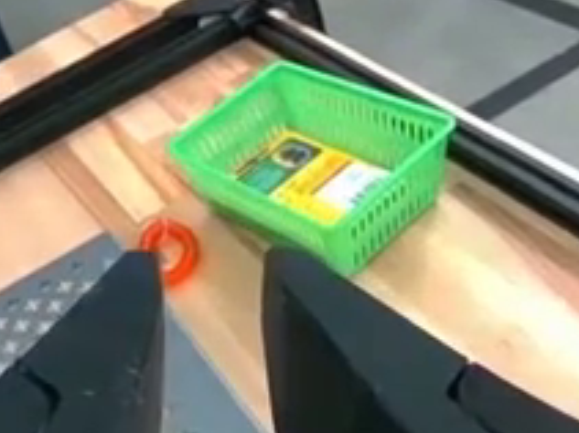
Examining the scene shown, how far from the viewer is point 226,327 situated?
53.7 cm

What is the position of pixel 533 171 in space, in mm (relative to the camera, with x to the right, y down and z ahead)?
(141, -28, 559)

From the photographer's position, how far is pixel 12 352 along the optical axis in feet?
1.807

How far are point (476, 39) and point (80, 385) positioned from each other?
87.90 inches

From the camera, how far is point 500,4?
7.550 feet

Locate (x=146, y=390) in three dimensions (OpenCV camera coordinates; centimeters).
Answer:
(-1.3, 1.5, 7.8)

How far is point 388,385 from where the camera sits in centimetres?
7.5

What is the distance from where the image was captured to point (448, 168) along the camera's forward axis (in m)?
0.598

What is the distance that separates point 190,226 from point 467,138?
18.9 cm

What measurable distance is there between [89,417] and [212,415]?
436 millimetres

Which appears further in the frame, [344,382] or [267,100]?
[267,100]

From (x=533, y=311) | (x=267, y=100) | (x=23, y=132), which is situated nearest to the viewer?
(x=533, y=311)

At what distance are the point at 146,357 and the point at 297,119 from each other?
0.560 m

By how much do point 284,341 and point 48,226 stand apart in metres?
0.576

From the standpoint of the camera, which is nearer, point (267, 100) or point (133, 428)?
point (133, 428)

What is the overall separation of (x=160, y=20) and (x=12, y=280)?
0.309 meters

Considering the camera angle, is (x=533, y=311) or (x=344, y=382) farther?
(x=533, y=311)

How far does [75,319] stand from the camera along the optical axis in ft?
0.274

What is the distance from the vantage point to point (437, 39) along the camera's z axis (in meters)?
2.249

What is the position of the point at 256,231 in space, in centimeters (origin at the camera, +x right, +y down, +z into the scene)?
(-2.4, 0.9, 59.1)

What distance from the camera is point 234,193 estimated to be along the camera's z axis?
1.875ft

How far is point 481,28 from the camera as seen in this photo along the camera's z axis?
7.333ft

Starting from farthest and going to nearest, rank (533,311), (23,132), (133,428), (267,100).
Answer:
(23,132), (267,100), (533,311), (133,428)
